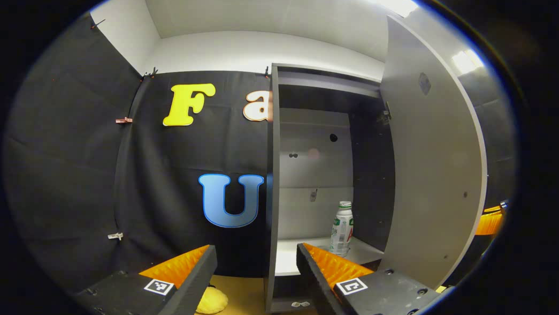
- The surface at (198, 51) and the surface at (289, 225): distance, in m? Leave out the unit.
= 1.458
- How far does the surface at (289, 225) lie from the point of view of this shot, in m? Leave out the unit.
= 0.632
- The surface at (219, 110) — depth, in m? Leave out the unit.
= 0.876
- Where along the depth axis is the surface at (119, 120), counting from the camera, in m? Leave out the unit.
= 0.606
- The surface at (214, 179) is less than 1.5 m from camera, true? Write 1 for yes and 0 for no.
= 1
